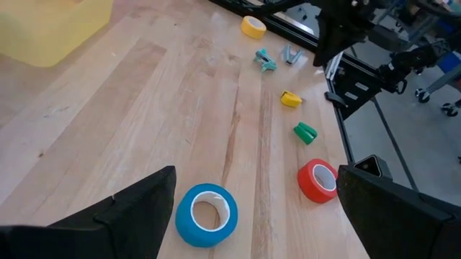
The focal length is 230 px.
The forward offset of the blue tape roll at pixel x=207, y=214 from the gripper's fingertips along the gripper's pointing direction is 0.114 m.
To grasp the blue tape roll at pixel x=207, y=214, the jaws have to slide left.
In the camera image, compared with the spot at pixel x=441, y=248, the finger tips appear higher.
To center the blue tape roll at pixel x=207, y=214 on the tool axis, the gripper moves 0.038 m to the left and 0.118 m down.
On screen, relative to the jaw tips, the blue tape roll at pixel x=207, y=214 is lower.
